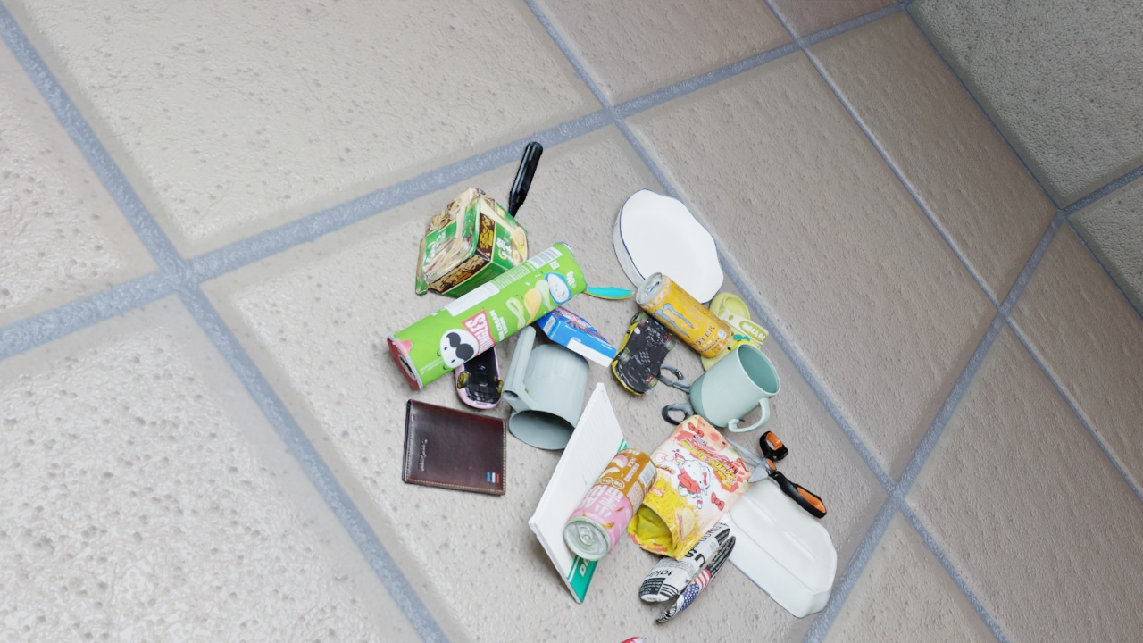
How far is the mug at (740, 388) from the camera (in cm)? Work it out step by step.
Edges: (697, 414), (765, 355)
Actual span across the line of sight ≈ 12.6 cm
Span in the image = √((765 − 697)² + (414 − 355)²) = 90 px
Focal length ≈ 820 px
Depth = focal length × actual span / span in the image = 820 × 12.6 / 90 = 114.8 cm
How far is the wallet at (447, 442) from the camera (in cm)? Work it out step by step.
Edges: (403, 447), (506, 447)
Actual span across the line of sight ≈ 11.6 cm
Span in the image = 506 − 403 = 103 px
Depth = focal length × actual span / span in the image = 820 × 11.6 / 103 = 92.3 cm
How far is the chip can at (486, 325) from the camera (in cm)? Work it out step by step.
Edges: (398, 367), (578, 266)
Actual span across the line of sight ≈ 23.9 cm
Span in the image = √((578 − 398)² + (367 − 266)²) = 206 px
Depth = focal length × actual span / span in the image = 820 × 23.9 / 206 = 95.1 cm
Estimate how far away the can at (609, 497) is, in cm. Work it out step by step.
Edges: (646, 453), (574, 554)
Actual span across the line of sight ≈ 14.1 cm
Span in the image = √((646 − 574)² + (554 − 453)²) = 124 px
Depth = focal length × actual span / span in the image = 820 × 14.1 / 124 = 93.2 cm
